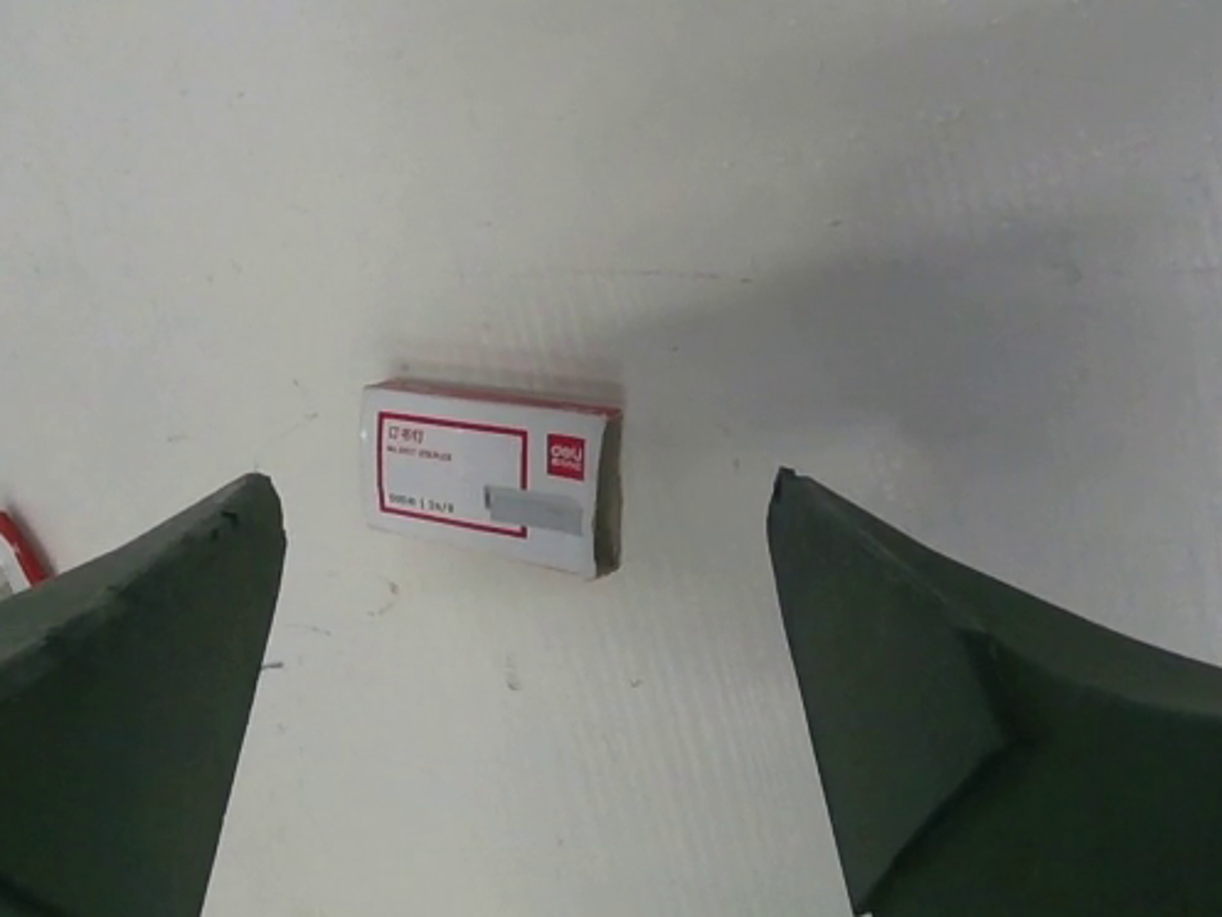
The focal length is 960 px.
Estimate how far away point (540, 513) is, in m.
0.23
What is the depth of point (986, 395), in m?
0.18
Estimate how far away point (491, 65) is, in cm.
22.9
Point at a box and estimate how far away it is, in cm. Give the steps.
Position in the image: (486, 472)
Edges: (481, 547), (503, 393)
Span in the image = √((503 − 481)² + (547 − 393)²) = 156 px
Actual span ≈ 3.9 cm
Distance = focal length × actual span ÷ span in the image = 960 × 3.9 ÷ 156 = 24.0 cm
